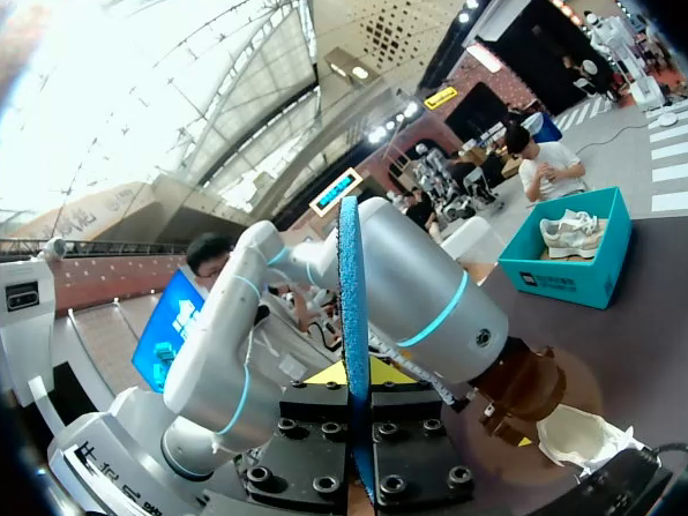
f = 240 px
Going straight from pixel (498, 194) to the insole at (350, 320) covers 15.6 feet.
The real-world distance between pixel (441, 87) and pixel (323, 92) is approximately 10.8 feet.
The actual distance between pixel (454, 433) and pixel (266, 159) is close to 23.7 feet.
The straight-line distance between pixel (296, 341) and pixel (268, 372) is 0.6 feet.
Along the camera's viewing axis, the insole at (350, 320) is 0.3 feet out.
